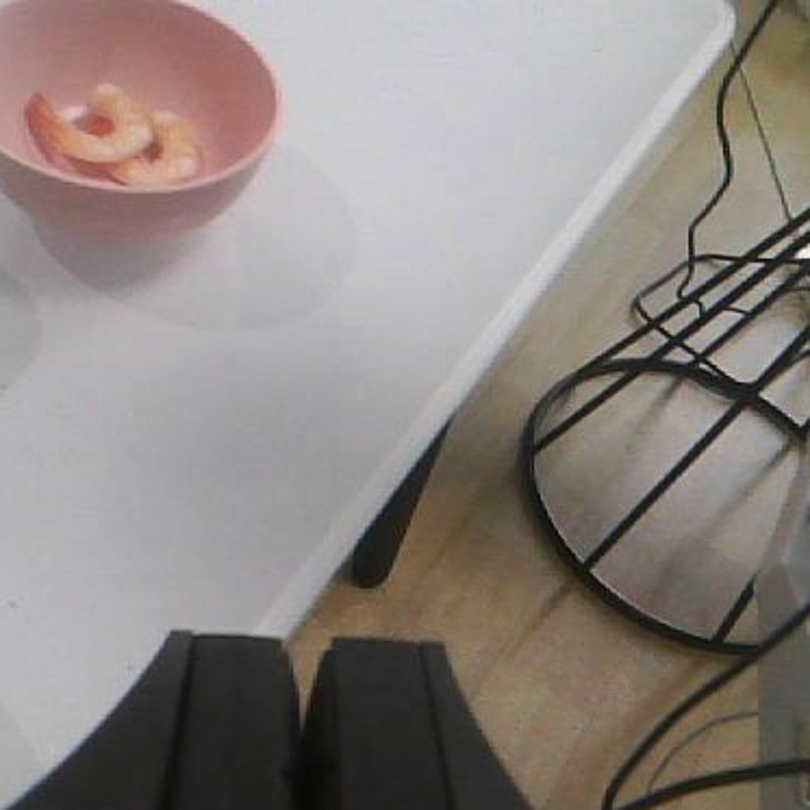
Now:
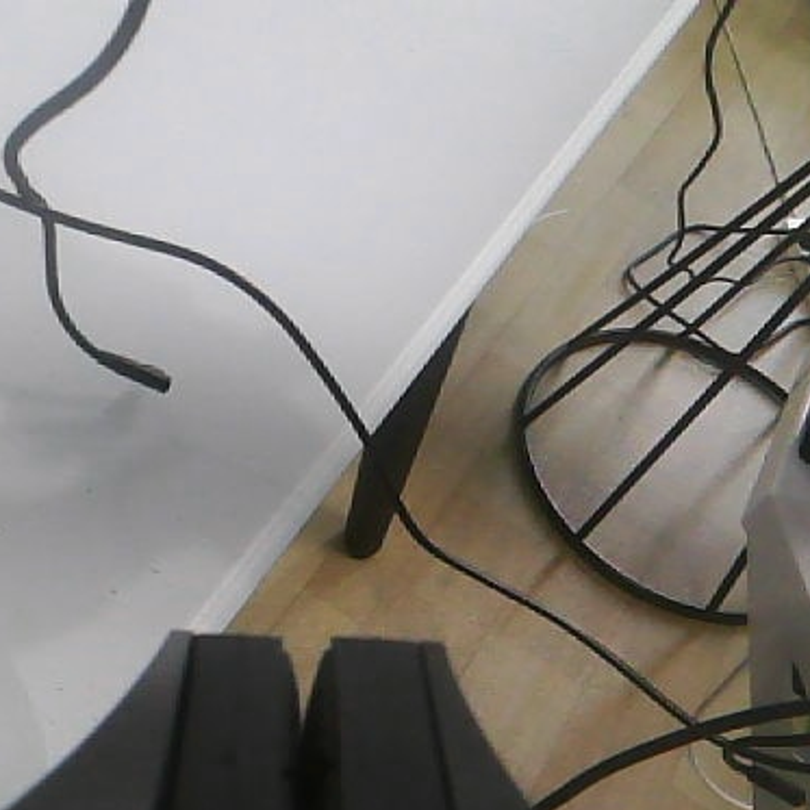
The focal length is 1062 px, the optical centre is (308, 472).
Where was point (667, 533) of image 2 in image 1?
[674, 563]
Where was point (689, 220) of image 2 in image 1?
[700, 249]
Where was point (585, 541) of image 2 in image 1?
[592, 571]
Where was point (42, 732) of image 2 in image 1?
hidden
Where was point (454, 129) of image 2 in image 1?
[467, 193]
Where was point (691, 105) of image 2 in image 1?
[702, 134]
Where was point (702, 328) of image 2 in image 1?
[711, 358]
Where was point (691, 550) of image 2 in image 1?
[698, 580]
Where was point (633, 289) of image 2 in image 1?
[643, 320]
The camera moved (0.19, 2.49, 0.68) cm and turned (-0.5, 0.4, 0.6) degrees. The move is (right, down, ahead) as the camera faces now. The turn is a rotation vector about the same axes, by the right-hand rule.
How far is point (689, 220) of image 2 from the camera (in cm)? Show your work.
Same point in image 1: (700, 249)
Lens distortion: small
With the camera's turn undone = (700, 249) rotated by (0.5, -0.4, -0.6) degrees = (690, 236)
Disparity in y = 236 - 220 = 16 px
Pixels from centre = 236 - 472 = -236 px
Depth = (focal length * move down - pixels from centre * move ahead) / disparity = (1062 * 2.49 - (-236) * 0.68) / 16 = (2644.38 - (-160.48)) / 16 = 2804.86 / 16 = 175.3 cm
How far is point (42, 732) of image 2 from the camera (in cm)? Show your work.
Same point in image 1: hidden, so can't triangulate
Depth ~ 32.0 cm
